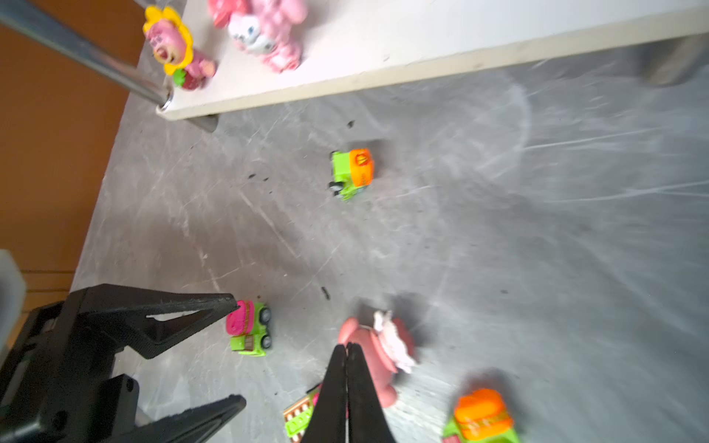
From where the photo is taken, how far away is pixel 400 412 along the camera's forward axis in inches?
7.35

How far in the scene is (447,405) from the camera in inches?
6.86

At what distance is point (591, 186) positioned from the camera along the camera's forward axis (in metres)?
0.16

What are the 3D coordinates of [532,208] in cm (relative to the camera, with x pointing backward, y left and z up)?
(-17.3, -13.0, 0.4)

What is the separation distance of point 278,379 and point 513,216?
24.5 cm

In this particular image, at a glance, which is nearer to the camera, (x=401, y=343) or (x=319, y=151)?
(x=401, y=343)

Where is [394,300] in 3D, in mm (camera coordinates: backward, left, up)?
(-205, -39, -66)

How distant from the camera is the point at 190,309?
0.545ft

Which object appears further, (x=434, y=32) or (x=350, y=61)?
(x=350, y=61)

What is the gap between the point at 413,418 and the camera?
182mm

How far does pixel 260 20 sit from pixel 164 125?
385 mm

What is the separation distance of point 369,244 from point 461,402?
121 mm

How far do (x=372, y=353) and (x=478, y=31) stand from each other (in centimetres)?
20.4

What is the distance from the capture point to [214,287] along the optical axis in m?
0.31

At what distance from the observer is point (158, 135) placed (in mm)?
451

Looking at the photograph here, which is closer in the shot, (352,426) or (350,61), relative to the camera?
(352,426)

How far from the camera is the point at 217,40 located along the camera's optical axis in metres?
0.29

